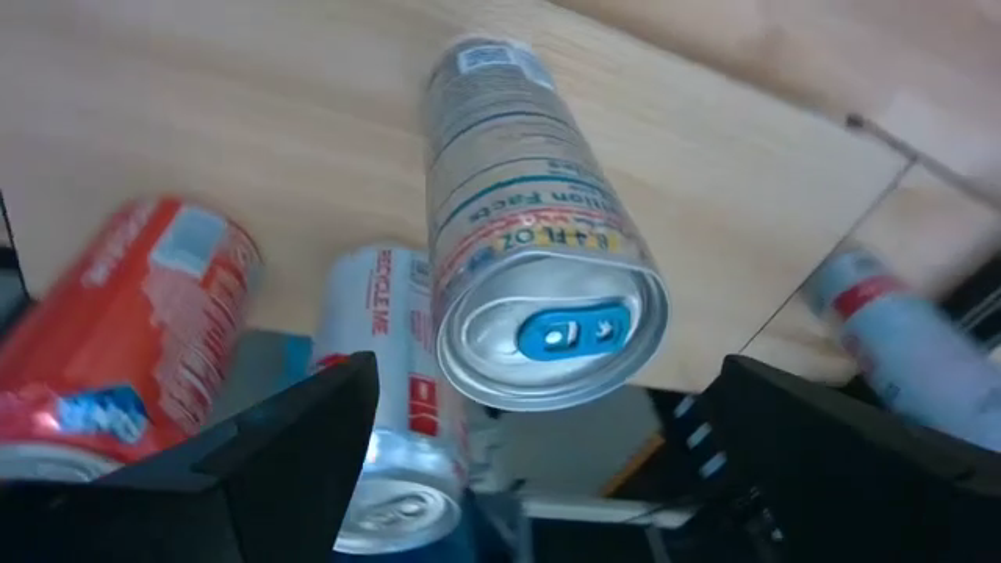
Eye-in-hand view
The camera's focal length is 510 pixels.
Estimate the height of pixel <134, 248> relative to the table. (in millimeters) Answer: 44 millimeters
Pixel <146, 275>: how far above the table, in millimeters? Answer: 58 millimeters
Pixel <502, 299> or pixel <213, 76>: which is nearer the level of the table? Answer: pixel <213, 76>
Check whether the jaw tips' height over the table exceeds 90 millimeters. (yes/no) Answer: yes
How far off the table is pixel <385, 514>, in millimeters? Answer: 122 millimeters
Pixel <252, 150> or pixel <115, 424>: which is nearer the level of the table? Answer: pixel <252, 150>
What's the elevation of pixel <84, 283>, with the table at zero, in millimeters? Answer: 64 millimeters
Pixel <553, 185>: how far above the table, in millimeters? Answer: 113 millimeters
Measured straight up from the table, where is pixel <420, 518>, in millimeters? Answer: 122 millimeters
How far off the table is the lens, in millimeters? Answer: 211 millimeters
